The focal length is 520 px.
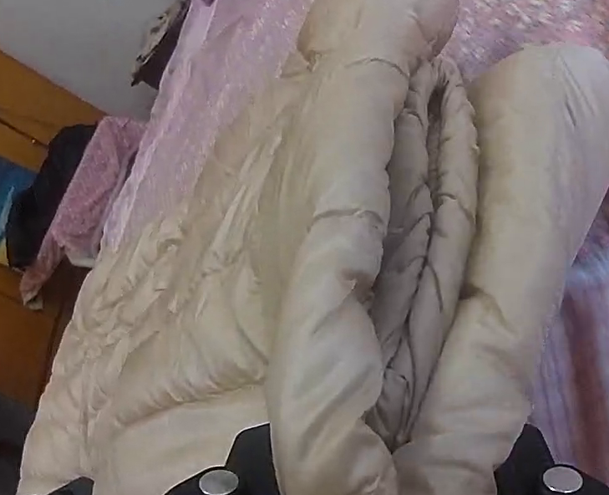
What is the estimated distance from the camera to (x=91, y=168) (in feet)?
5.82

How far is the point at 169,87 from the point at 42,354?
1.28m

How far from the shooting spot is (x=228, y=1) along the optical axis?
3.793ft

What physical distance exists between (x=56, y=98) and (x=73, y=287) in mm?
1000

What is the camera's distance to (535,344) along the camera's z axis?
0.312ft

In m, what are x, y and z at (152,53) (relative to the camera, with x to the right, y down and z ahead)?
(-0.618, -0.757, 1.880)

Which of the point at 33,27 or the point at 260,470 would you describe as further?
the point at 33,27

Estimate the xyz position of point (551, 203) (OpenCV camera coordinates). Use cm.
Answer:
(5.3, -1.0, 10.3)

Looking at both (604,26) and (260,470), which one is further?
(604,26)

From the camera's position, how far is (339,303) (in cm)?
8.9

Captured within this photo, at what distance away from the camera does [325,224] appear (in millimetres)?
94

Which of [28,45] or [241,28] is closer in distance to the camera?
[241,28]

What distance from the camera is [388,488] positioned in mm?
76

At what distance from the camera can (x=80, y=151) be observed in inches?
71.51

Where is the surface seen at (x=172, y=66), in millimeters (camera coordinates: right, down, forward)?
(-368, -484, 1310)

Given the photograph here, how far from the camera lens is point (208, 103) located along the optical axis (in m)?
0.76

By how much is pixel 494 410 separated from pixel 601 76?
91 millimetres

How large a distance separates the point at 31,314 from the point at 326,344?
2.16 metres

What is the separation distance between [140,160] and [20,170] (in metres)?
1.42

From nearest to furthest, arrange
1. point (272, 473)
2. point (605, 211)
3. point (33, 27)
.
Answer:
point (272, 473) → point (605, 211) → point (33, 27)

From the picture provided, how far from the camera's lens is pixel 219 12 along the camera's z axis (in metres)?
1.20

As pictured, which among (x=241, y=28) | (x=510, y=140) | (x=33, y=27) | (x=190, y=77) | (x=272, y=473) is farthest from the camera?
(x=33, y=27)

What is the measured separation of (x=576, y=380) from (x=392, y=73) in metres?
0.11
